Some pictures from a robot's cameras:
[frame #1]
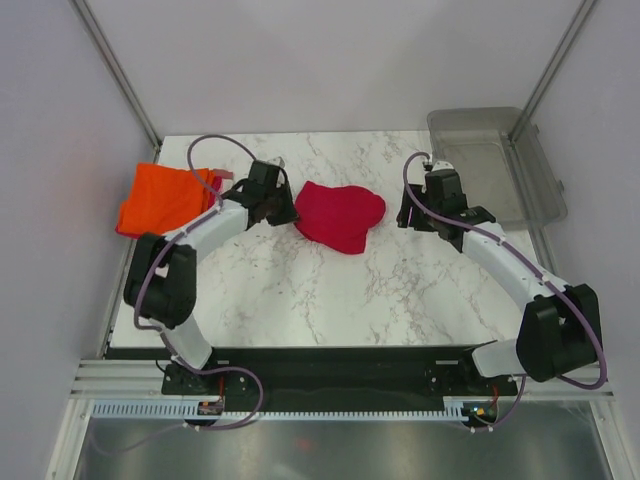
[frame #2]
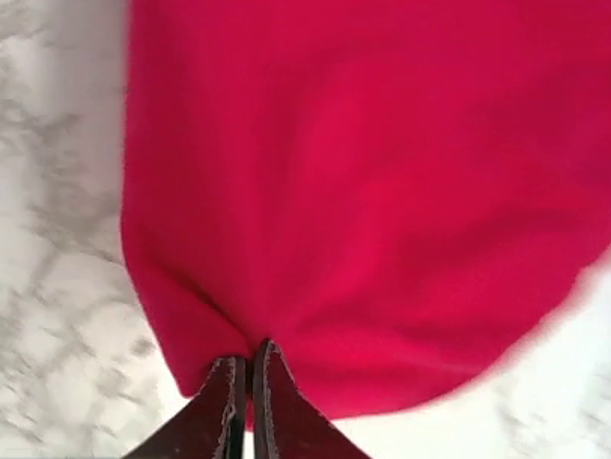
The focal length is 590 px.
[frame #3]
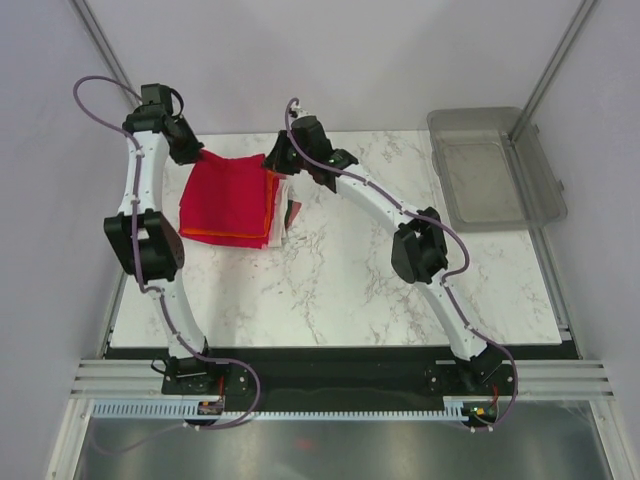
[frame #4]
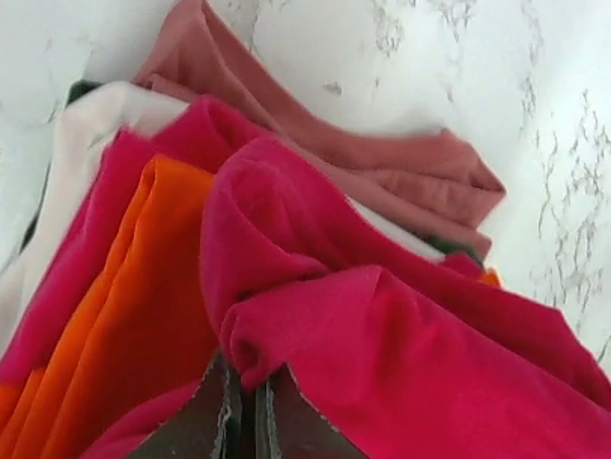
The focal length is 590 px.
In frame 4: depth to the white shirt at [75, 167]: 0.241 meters.
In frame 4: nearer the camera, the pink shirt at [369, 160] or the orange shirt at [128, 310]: The orange shirt.
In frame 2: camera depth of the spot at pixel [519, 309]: 0.261 meters.
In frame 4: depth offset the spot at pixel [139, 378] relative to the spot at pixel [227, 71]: -0.096 meters.
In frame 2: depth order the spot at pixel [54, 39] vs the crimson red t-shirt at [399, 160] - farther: The crimson red t-shirt at [399, 160].
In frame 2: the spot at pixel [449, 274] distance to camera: 0.245 meters.
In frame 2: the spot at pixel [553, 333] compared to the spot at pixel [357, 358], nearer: The spot at pixel [357, 358].
